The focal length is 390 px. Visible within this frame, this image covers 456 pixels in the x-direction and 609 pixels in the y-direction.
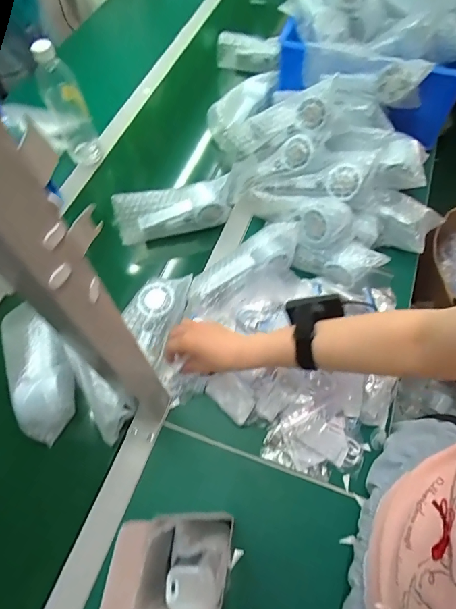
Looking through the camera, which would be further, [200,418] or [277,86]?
[277,86]

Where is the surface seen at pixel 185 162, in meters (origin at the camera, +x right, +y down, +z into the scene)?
(-0.175, -0.580, 1.591)

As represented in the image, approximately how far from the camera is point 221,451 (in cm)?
53.4

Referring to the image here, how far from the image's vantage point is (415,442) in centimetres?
44.0

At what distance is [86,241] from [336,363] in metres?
0.299

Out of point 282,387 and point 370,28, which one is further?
point 370,28

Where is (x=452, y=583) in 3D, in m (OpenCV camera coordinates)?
(0.119, 0.147, 0.206)

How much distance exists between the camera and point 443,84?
640 millimetres

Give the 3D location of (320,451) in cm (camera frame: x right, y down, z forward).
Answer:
(12.2, 19.5, 51.8)

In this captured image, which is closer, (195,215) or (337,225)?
(337,225)

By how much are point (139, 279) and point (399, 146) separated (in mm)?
624

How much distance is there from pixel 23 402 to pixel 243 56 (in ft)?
2.867

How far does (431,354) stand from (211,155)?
2.174 ft

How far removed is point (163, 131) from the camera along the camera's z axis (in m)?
1.483

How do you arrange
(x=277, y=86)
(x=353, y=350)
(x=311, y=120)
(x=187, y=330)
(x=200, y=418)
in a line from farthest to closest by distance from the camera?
(x=277, y=86), (x=311, y=120), (x=200, y=418), (x=187, y=330), (x=353, y=350)

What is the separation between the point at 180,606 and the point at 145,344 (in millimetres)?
321

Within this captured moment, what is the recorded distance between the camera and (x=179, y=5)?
1.191 m

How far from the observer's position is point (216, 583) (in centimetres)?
32.4

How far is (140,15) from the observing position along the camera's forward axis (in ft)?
4.051

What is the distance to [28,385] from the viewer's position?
535mm

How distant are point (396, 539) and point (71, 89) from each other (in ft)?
2.702

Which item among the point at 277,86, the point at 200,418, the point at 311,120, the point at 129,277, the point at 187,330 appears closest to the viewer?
the point at 187,330

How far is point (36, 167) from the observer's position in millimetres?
697
